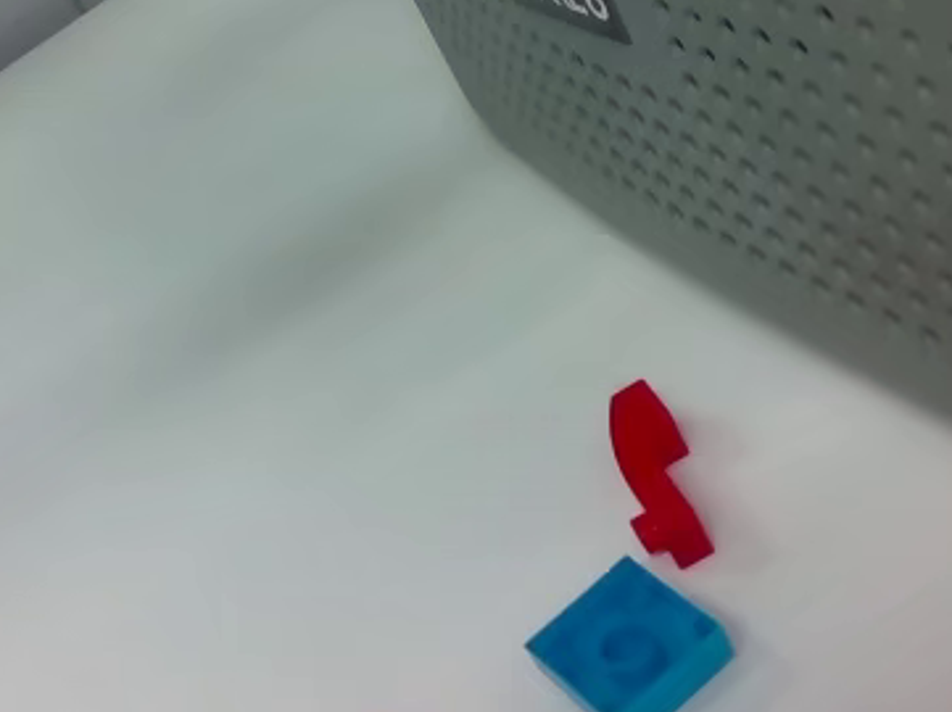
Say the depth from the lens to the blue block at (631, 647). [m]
0.346
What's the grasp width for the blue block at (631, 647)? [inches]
1.2
